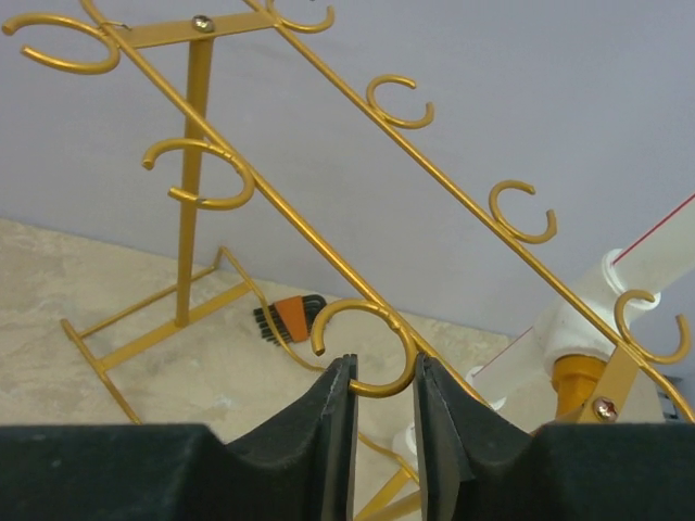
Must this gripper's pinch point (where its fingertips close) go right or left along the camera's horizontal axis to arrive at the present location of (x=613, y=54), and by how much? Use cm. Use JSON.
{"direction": "right", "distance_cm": 16.5}

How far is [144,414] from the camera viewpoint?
1.414 feet

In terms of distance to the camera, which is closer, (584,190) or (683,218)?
(683,218)

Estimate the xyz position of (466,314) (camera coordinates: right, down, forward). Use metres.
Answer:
(0.143, 0.064, 0.555)

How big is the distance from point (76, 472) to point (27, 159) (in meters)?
0.490

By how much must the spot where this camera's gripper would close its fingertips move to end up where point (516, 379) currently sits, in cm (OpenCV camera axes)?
(9.5, 3.7, 14.2)

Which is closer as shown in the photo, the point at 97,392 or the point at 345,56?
the point at 345,56

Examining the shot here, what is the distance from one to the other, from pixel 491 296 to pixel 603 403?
35.0 cm

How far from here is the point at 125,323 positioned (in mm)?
470

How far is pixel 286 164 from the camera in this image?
410 mm

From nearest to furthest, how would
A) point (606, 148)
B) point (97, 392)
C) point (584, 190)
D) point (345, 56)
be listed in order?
point (345, 56), point (606, 148), point (584, 190), point (97, 392)

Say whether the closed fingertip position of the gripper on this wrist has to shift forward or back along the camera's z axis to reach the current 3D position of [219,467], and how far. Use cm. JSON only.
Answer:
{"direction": "back", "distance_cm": 10.5}

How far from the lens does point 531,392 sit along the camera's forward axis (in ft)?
1.792

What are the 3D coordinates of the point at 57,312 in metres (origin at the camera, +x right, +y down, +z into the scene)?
(-0.268, 0.048, 0.461)

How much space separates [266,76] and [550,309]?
0.252 meters

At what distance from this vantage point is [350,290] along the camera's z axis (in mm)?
538

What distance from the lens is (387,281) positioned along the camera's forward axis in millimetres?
521

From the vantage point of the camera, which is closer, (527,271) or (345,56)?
(345,56)

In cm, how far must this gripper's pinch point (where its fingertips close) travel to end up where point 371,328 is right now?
39.3

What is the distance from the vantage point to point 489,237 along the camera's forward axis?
1.480 feet

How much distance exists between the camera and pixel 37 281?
18.58 inches

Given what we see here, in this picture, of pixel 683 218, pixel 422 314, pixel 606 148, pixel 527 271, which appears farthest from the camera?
pixel 422 314

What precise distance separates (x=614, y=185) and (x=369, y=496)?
0.356 metres

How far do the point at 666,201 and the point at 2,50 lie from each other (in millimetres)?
526

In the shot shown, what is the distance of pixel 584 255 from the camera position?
17.75 inches

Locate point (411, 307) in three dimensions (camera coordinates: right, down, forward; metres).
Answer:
(0.076, 0.056, 0.555)

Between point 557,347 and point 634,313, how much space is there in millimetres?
39
